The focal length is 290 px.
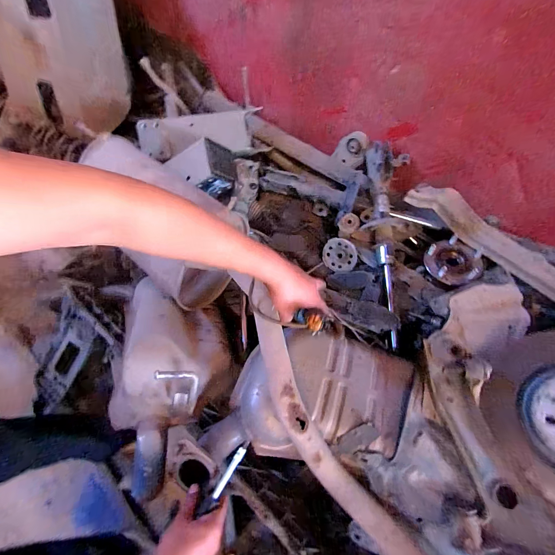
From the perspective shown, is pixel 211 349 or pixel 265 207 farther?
pixel 265 207

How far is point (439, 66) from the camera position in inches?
25.20

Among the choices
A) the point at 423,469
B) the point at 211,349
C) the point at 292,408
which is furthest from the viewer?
the point at 211,349

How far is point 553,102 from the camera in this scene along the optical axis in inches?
22.30

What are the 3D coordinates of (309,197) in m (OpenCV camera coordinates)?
(0.098, -0.246, 0.892)

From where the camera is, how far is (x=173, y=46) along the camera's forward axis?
1.15 meters

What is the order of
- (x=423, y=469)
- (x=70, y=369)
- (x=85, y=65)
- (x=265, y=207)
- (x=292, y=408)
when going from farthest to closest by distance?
(x=85, y=65) → (x=70, y=369) → (x=265, y=207) → (x=423, y=469) → (x=292, y=408)

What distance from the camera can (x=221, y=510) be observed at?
16.99 inches

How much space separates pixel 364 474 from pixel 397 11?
942 millimetres

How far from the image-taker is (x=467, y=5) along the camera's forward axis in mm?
548

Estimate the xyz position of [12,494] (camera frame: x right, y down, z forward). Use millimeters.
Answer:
(-806, 658, 864)

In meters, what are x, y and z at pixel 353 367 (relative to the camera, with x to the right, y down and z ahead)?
(0.148, 0.176, 0.563)

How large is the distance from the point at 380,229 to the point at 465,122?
0.986 feet

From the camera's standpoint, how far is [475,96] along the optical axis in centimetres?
63.5

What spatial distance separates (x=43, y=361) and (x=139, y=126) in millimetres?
886

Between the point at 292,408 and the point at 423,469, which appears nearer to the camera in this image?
the point at 292,408

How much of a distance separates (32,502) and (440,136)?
1.54 metres

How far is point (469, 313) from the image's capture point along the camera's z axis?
643 mm

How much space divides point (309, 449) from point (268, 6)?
1.16m

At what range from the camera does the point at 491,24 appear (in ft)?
1.80

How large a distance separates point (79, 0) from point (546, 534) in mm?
2031

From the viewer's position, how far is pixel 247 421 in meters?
0.52

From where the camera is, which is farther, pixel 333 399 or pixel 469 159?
pixel 469 159
